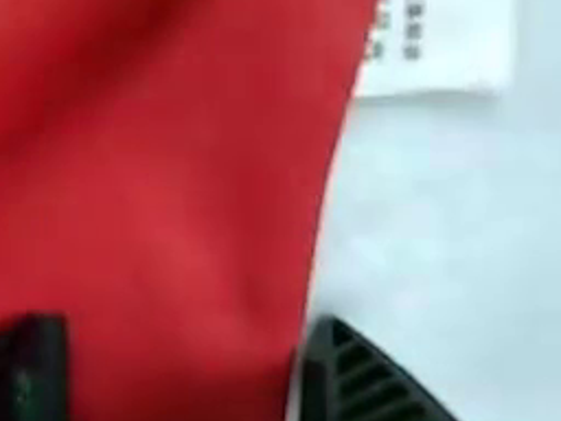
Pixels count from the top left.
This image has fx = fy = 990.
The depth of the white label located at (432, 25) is 4.6 inches.
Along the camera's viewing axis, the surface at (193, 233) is 4.8 inches out.
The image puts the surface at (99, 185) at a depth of 4.7 inches.
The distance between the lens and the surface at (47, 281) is 4.8 inches.
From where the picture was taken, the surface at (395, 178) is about 4.8 inches away.
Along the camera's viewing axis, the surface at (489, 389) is 5.2 inches out.
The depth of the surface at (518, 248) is 5.0 inches.
